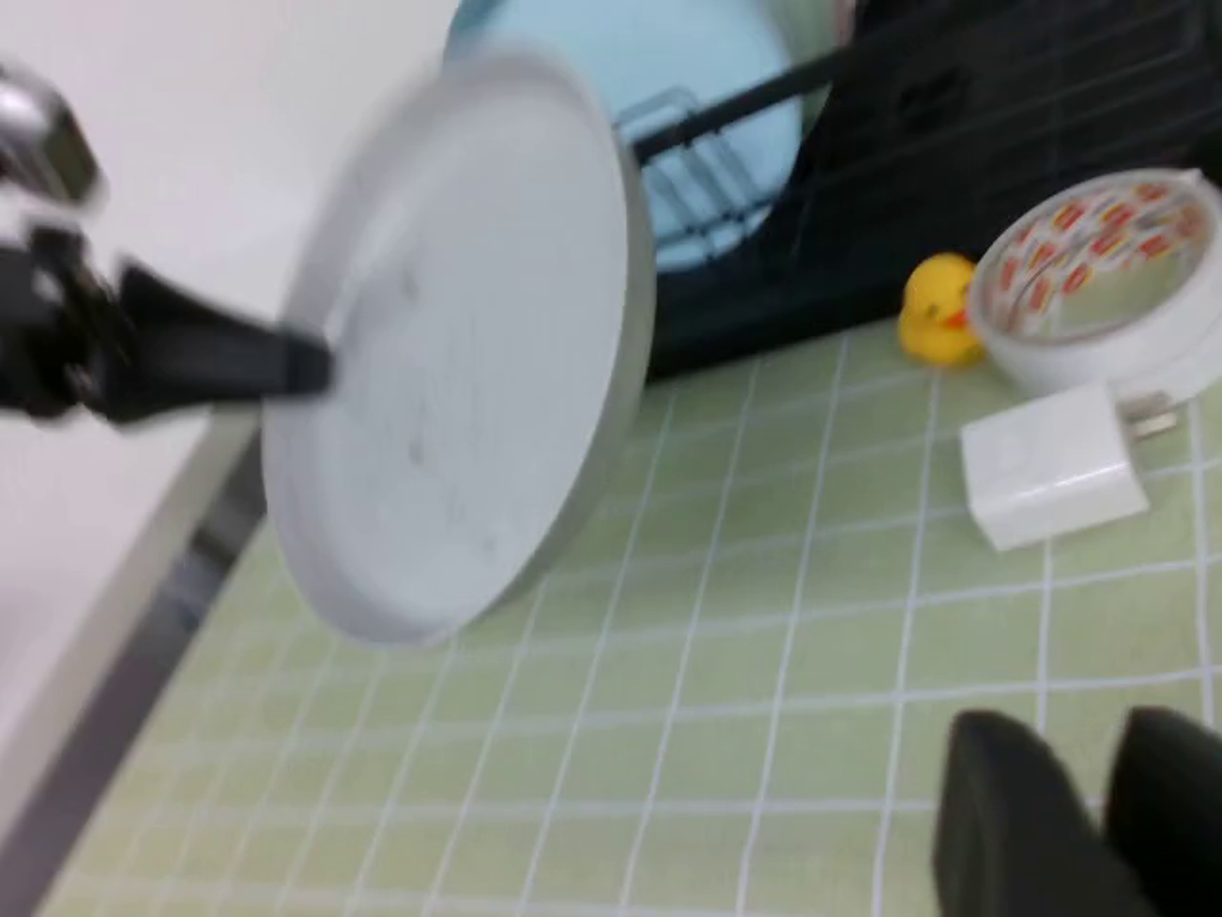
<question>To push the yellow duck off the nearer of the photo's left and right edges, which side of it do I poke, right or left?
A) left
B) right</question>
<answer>A</answer>
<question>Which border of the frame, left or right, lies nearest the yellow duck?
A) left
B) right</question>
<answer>B</answer>
